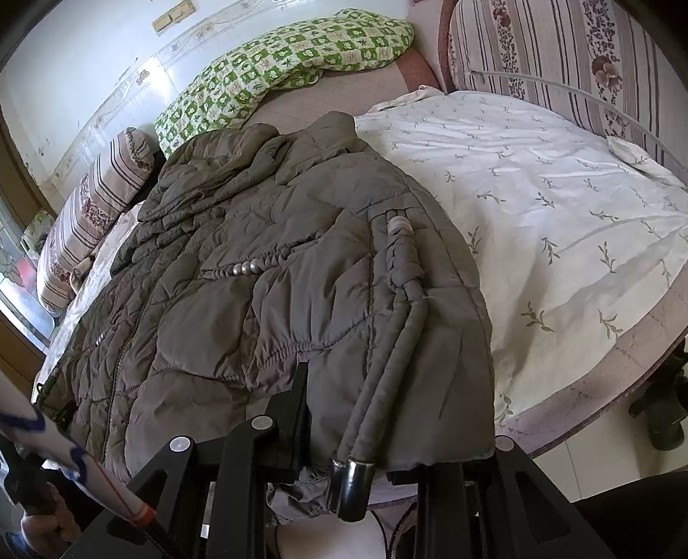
Give the depth of the spot at pixel 145,325 relative to the camera. Use cm.
=> 18.7 cm
Does the spot at pixel 300,298 appear deeper in the image than the spot at pixel 427,104? Return a boolean.
=> False
is the spot at pixel 289,88 more distant from the lens than the spot at pixel 305,373
Return a boolean.
=> True
How far does the camera sit from the spot at pixel 291,153? Use cm.
=> 34.4 cm
What distance separates the spot at pixel 429,345 from the spot at pixel 427,104? Use cm.
=> 61.8 cm
What is the distance between the spot at pixel 300,298 and the spot at pixel 289,88, measured point to point? Use cm.
=> 67.6 cm
